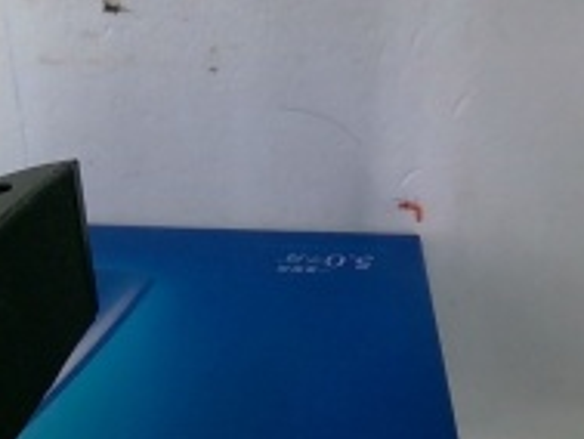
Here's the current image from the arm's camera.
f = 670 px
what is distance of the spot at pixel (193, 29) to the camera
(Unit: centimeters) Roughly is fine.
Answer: 25 centimeters
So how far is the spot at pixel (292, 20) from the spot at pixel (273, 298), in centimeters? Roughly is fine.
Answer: 10 centimeters
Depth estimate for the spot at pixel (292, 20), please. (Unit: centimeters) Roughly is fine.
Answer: 24 centimeters
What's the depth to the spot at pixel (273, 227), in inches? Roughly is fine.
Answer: 11 inches
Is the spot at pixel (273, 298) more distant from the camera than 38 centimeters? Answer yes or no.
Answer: no
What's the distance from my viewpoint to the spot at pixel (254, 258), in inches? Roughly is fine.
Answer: 10 inches
